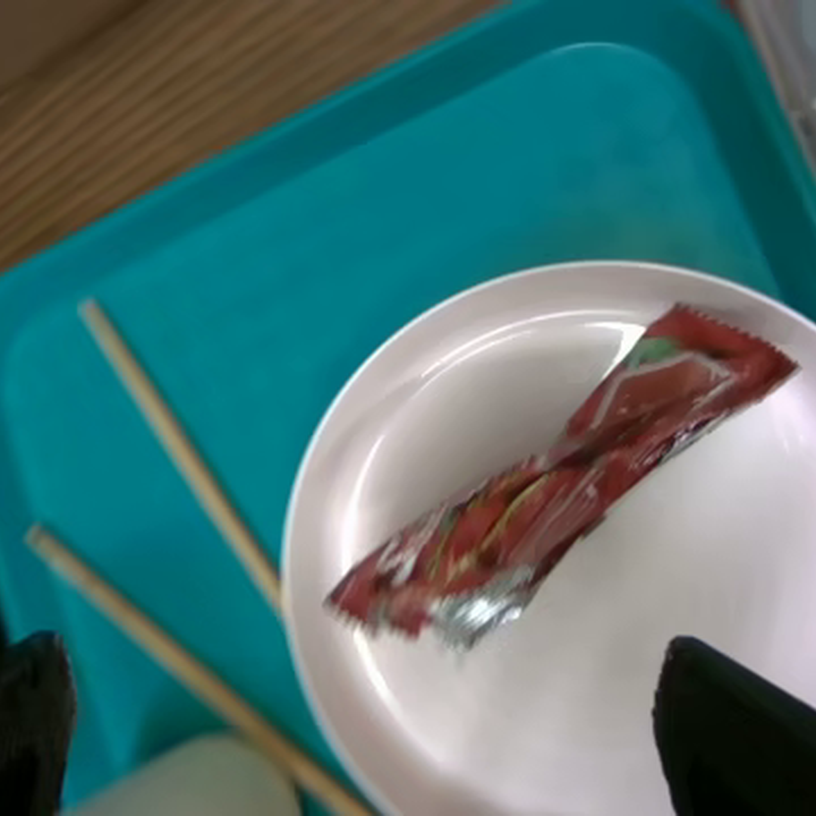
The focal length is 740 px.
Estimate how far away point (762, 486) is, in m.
0.208
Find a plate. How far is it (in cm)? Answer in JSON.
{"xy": [783, 547], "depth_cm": 20.8}
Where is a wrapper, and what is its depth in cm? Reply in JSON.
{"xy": [449, 579], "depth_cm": 20.7}
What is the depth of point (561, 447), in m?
0.206
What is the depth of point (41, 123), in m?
0.300
